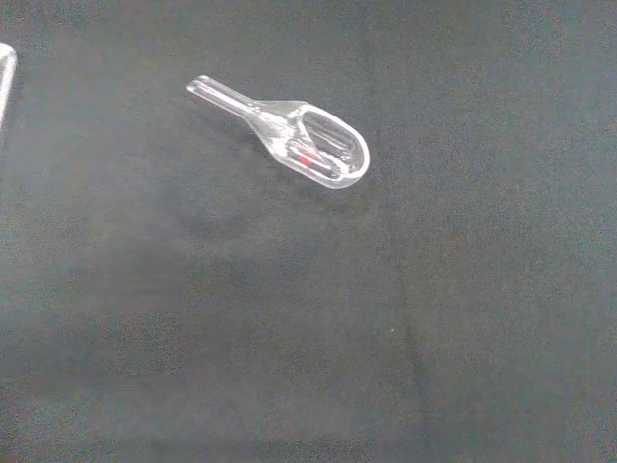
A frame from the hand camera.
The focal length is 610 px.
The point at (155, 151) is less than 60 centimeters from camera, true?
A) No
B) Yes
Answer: B)
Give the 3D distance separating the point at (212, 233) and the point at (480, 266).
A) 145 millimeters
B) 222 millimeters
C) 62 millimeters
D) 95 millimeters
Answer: A)
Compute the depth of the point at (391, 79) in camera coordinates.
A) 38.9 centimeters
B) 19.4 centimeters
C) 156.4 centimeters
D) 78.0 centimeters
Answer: A)
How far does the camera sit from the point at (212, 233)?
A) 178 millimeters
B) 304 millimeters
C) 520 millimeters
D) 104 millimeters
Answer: B)
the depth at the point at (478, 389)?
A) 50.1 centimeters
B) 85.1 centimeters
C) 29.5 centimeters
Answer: C)
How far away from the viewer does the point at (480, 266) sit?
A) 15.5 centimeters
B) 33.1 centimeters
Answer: B)
